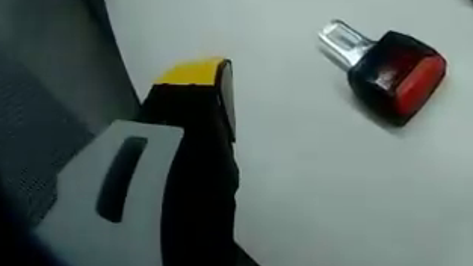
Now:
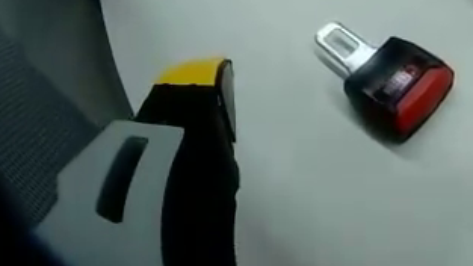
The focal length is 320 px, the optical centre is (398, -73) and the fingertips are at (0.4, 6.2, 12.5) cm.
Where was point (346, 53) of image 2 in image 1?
[348, 48]
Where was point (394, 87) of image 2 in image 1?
[392, 75]
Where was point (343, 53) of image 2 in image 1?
[345, 48]
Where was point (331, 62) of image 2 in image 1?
[334, 56]
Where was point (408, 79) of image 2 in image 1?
[405, 67]
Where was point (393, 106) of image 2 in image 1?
[393, 92]
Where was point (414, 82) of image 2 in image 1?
[411, 70]
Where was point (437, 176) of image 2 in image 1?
[435, 158]
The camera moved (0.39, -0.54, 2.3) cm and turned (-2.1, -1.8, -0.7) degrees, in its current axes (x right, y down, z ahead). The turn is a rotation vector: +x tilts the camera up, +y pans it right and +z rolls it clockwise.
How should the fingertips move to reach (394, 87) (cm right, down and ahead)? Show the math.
Match in image 1: (392, 75)
Lens distortion: too large to triangulate
Estimated depth ~ 15.8 cm
Right of the camera ~ -0.2 cm
Down from the camera ~ 8.7 cm
Offset = (right, down, depth) - fingertips = (-0.2, 8.7, 15.8) - (0.4, 6.2, 12.5) = (-0.6, 2.5, 3.3) cm
Between the fingers? no
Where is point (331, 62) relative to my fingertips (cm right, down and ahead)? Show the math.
Match in image 1: (334, 56)
Lens distortion: large, but it mostly cancels out here
With the camera's turn undone = (334, 56) rotated by (2.1, 1.8, 0.7) degrees = (344, 41)
Shift in y = 41 - 62 = -21 px
Pixels from centre = 41 - (-73) = 114 px
Depth = (focal length * move down - pixels from centre * move ahead) / shift = (320 * (-0.54) - 114 * 2.3) / (-21) = (-172.8 - 262.2) / (-21) = -435 / (-21) = 20.7 cm
Right of the camera ~ -4.7 cm
Down from the camera ~ 9.5 cm
Offset = (right, down, depth) - fingertips = (-4.7, 9.5, 20.7) - (0.4, 6.2, 12.5) = (-5.1, 3.3, 8.2) cm
Between the fingers? no
